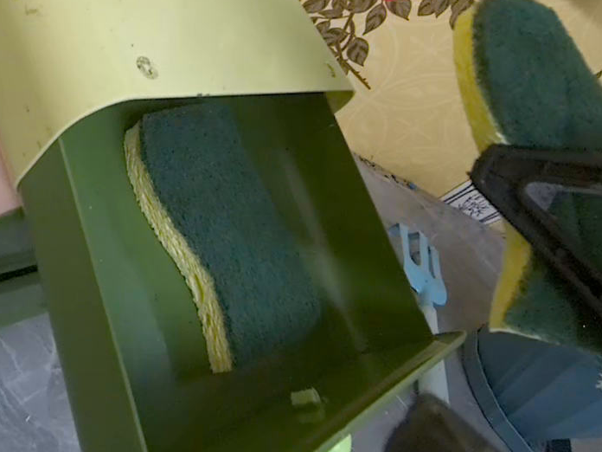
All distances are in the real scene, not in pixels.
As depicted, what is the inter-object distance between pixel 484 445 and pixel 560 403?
0.636 meters

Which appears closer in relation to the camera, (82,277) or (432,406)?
(432,406)

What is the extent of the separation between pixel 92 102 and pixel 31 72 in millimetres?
30

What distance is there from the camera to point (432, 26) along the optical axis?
28.36 inches

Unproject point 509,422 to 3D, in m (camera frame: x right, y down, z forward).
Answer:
(0.185, 0.171, 0.717)

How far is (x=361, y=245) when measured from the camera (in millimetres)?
348

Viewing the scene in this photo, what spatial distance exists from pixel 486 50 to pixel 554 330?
85 millimetres

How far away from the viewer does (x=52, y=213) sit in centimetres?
19.4

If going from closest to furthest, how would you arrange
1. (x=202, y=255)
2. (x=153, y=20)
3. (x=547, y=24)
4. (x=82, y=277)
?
(x=82, y=277) < (x=153, y=20) < (x=547, y=24) < (x=202, y=255)

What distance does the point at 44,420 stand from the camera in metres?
0.347

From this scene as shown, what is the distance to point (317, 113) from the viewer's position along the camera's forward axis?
34.5cm

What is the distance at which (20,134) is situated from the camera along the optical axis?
0.197m

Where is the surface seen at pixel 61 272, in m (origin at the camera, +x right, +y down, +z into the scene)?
(-0.081, 0.017, 0.192)

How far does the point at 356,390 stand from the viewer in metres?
0.274

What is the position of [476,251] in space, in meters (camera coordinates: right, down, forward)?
(0.222, 0.022, 0.944)

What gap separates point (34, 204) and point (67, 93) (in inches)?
1.71

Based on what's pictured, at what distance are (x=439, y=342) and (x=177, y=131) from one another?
150 millimetres

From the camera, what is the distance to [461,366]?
742mm

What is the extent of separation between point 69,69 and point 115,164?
3.10 inches

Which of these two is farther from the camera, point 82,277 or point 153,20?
point 153,20

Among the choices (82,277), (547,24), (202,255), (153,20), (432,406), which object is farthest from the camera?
(202,255)

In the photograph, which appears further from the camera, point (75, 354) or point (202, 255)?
point (202, 255)

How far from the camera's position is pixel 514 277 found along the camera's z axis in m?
0.199
